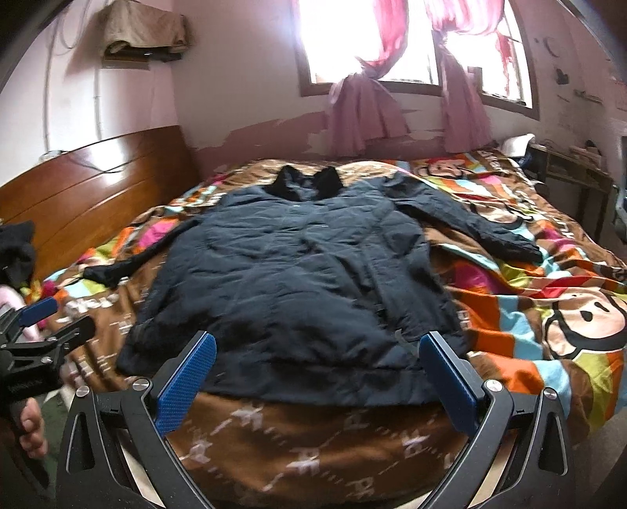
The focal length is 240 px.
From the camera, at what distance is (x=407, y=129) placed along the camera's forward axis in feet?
4.399

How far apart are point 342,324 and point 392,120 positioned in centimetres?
152.2

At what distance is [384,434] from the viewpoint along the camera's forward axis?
0.584ft

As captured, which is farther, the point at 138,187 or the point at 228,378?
the point at 138,187

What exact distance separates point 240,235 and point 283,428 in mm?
364

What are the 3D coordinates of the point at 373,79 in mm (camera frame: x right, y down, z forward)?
(380, -1191, 1186)

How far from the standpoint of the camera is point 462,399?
6.9 cm

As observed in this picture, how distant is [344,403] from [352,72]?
1687 mm

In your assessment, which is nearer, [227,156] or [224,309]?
[224,309]

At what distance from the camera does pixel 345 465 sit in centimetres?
15.8

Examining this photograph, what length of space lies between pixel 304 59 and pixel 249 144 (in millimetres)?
722

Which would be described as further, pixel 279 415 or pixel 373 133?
pixel 373 133

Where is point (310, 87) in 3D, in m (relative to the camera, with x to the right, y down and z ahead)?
(-0.024, -1.154, 1.273)

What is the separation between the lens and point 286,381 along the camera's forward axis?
8.36 inches

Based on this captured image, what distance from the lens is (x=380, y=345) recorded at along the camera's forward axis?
0.233 m

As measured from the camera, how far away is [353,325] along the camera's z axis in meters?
0.252

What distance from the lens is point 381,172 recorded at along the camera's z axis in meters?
0.900
